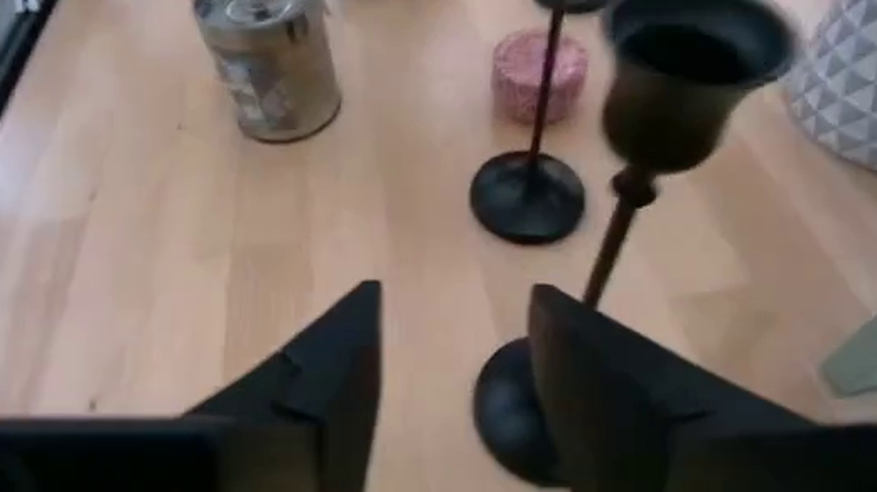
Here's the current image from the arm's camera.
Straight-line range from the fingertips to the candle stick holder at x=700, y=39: 6.8 centimeters.
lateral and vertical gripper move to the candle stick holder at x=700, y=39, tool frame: 4.5 centimeters to the right and 5.0 centimeters up.
